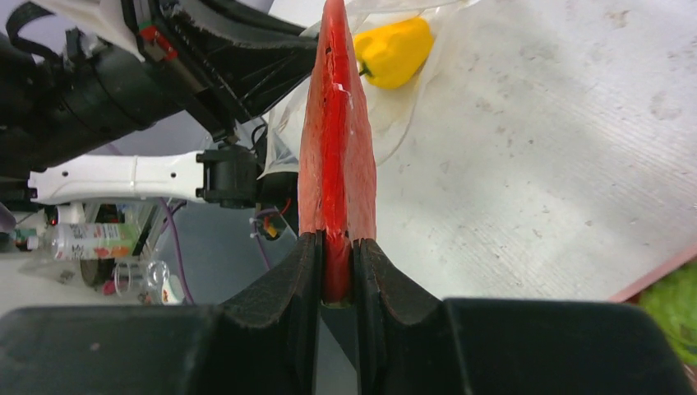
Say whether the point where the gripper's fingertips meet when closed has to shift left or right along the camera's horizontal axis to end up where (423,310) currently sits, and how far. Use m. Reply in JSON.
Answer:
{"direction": "right", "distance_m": 0.019}

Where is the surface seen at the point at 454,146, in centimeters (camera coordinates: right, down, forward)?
(12.5, -5.8, 41.3)

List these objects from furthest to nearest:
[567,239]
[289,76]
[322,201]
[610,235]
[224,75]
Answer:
[567,239] > [610,235] > [289,76] > [224,75] > [322,201]

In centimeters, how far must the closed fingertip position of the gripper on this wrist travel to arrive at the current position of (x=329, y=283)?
2.4

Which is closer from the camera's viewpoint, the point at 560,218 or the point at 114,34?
the point at 114,34

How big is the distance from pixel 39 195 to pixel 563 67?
592mm

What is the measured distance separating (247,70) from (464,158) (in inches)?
10.54

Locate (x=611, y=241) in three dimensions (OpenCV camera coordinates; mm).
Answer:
(235, 39, 313)

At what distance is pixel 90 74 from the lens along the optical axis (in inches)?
7.77

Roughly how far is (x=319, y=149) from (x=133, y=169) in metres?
0.395

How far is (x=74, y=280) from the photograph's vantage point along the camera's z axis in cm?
213.8

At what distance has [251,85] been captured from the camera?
0.240 m

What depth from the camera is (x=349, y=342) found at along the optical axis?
48.9cm

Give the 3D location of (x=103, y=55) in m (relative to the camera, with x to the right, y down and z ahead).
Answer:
(-0.135, -0.079, 0.197)

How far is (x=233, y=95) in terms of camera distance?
228 millimetres

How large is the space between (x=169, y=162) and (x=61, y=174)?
12.2 cm

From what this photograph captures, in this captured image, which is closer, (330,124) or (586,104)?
(330,124)

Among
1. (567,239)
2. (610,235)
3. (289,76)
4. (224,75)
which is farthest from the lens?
(567,239)

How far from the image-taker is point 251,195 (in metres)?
0.494

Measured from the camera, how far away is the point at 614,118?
0.317 metres

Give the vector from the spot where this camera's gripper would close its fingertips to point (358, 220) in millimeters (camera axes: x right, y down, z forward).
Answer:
(9, -8, 9)

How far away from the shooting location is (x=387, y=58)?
1.305 ft

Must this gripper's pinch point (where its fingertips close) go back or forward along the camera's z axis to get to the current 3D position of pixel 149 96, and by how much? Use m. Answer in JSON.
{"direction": "forward", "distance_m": 0.058}

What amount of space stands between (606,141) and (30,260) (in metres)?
2.771

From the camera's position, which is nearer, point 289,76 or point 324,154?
point 324,154

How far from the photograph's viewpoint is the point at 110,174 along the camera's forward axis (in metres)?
0.443

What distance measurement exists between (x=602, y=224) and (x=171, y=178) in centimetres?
48.1
